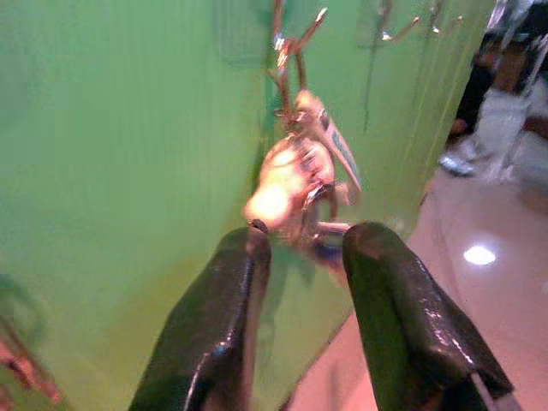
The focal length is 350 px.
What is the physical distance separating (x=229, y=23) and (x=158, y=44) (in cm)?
2.6

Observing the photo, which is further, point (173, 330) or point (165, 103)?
point (165, 103)

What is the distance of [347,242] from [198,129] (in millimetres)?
59

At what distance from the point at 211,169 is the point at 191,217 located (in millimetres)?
18

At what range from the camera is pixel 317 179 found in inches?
5.32

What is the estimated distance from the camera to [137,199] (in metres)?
0.101

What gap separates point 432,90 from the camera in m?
0.328

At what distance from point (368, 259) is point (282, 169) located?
0.208 feet

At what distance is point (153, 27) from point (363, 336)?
0.301ft

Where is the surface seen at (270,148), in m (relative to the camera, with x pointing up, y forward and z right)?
(0.021, 0.132, -0.003)

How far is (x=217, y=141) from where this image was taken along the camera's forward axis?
0.119 m

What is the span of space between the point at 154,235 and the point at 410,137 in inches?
11.10

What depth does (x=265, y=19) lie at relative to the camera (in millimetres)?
117

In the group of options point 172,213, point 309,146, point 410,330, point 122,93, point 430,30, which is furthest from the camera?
point 430,30

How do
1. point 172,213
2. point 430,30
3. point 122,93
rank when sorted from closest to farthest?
point 122,93 → point 172,213 → point 430,30

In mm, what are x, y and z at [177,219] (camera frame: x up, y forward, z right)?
(-5, 116, -33)

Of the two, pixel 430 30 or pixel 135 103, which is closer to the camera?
pixel 135 103

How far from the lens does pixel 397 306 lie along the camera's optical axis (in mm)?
66

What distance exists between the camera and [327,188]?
135mm

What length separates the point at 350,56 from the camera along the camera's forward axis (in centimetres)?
17.4

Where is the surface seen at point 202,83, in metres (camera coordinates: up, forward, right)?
(0.037, 0.106, -0.023)

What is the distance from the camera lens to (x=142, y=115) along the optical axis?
94mm
